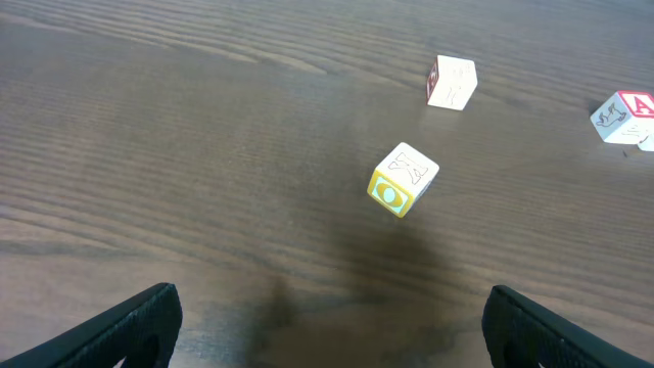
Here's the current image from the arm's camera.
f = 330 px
**Question:** Which is closer: the spot at (x=22, y=142), the spot at (x=330, y=331)?
Options: the spot at (x=22, y=142) | the spot at (x=330, y=331)
**Answer:** the spot at (x=330, y=331)

**Question:** What distance separates the spot at (x=488, y=132) from the spot at (x=334, y=149)?
Options: 26.2 cm | 13.0 cm | 6.4 cm
**Answer:** 13.0 cm

**Question:** From where this photo was taken, how far away is the spot at (x=334, y=149)?
Options: 163.0 cm | 46.0 cm | 86.6 cm | 24.5 cm
**Answer:** 24.5 cm

